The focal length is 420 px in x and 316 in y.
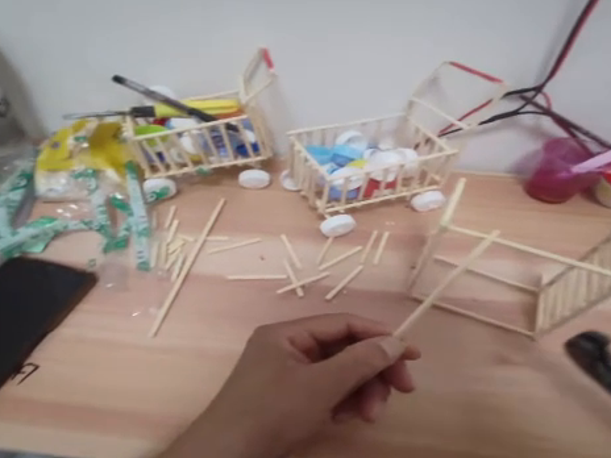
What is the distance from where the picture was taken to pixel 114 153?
429mm

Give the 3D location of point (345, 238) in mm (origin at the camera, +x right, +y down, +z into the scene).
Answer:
(37, 11, 392)

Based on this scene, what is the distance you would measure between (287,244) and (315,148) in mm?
125

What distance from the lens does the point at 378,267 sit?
0.37 metres

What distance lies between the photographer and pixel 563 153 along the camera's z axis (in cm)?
42.9

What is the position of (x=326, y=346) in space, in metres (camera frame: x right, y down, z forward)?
(0.012, 0.087, 0.238)

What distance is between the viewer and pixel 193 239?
38.9cm

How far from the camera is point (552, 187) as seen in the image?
42.7 cm

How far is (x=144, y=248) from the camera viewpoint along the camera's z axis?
372 mm

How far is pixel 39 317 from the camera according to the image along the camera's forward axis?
33.1 cm

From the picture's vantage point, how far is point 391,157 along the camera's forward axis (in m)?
0.38

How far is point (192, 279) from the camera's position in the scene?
1.155 feet

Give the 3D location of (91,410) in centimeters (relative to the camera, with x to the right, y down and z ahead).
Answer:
(-13.2, 14.8, 26.3)

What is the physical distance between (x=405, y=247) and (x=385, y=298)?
0.239ft
